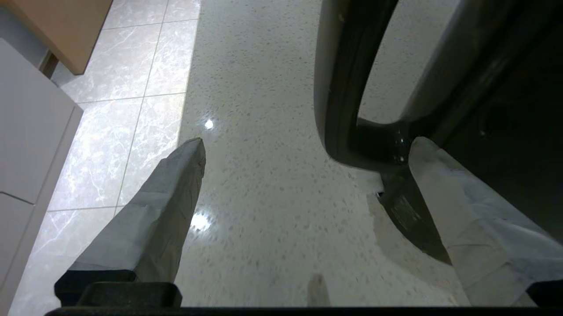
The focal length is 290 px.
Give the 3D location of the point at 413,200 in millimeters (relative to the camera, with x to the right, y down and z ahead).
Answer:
(87, 26, 188)

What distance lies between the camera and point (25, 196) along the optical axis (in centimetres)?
114.7

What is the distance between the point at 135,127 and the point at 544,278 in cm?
153.2

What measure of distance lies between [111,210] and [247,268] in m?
1.181

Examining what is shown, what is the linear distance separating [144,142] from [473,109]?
1409 mm

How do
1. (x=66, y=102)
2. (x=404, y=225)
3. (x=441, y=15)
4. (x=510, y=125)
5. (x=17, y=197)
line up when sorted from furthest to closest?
1. (x=66, y=102)
2. (x=17, y=197)
3. (x=441, y=15)
4. (x=404, y=225)
5. (x=510, y=125)

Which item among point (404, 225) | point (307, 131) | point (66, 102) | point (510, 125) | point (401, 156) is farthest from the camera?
point (66, 102)

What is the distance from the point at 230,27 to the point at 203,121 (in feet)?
0.483

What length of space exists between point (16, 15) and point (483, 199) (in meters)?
1.818

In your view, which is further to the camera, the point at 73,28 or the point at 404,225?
the point at 73,28

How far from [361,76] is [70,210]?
145.6 cm

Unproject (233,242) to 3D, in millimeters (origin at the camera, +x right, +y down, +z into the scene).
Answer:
(-40, 69, 242)

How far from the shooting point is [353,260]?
0.225 meters

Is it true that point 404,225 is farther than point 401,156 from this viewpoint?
Yes

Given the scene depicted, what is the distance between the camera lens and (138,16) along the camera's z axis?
183.3 cm

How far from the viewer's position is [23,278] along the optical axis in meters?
1.102

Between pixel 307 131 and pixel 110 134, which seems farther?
pixel 110 134

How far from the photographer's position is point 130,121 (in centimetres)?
140.3

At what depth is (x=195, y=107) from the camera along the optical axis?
314mm

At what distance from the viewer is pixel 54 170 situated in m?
1.277

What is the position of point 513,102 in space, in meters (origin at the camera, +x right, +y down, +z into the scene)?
(0.091, -0.023, 0.111)

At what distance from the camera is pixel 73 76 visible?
1591 millimetres

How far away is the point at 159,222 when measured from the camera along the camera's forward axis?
0.300ft
